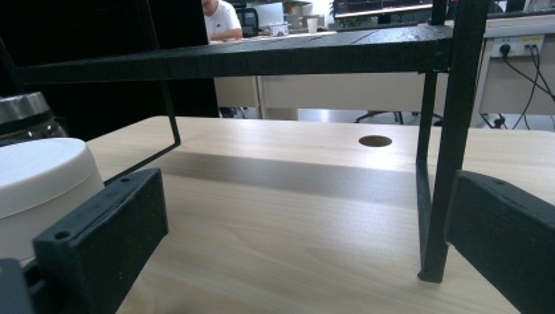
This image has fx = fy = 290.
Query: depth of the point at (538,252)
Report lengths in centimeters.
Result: 6.5 centimeters.
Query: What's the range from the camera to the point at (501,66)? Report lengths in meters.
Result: 1.288 meters.
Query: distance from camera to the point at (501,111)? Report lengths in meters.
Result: 1.352 meters.
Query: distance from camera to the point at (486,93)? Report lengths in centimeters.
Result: 135.0 centimeters.
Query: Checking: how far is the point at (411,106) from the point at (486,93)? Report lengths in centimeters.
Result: 33.1 centimeters.
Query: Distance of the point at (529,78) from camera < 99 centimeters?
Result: No.
